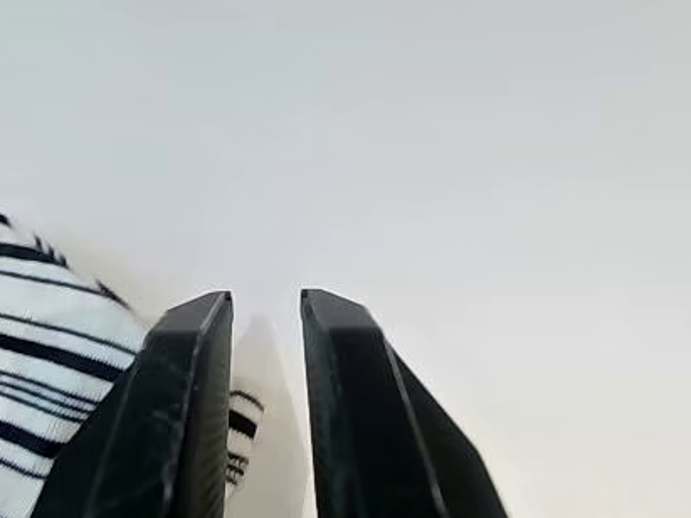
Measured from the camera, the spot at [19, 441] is 8.9 centimeters away.
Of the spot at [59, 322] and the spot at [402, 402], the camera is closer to the spot at [402, 402].
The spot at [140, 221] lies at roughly 13.5 centimeters from the camera.
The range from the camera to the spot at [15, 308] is 10.7 centimeters.
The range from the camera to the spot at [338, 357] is 6.9 centimeters.
